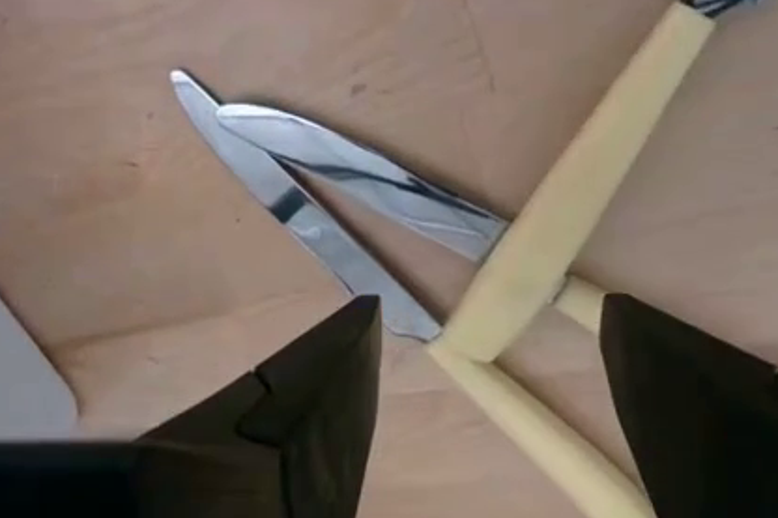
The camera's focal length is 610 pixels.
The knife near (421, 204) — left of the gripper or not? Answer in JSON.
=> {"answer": true}
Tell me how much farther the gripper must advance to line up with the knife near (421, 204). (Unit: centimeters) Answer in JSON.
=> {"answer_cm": 6.9}
